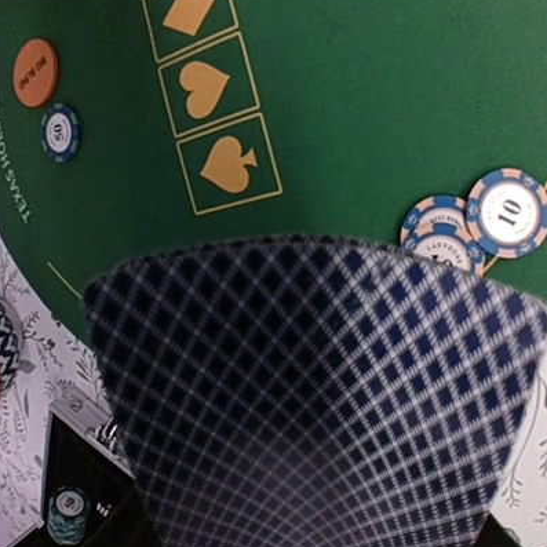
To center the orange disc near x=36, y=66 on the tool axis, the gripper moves 18.5 cm left and 7.6 cm up.
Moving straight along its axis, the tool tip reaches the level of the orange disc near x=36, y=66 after 23.8 cm.
